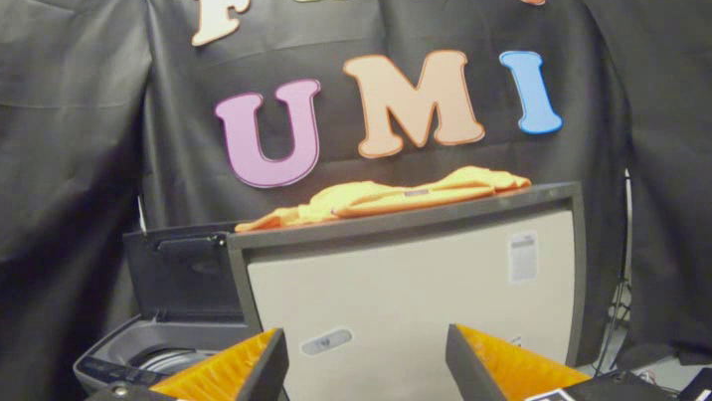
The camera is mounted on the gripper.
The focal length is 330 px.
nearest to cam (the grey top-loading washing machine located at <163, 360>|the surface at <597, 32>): the grey top-loading washing machine located at <163, 360>
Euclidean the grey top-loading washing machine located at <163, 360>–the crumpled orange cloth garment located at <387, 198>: 630mm
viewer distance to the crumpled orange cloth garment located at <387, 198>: 327mm
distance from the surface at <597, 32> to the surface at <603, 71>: 202mm
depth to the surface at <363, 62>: 778mm
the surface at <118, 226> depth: 680mm
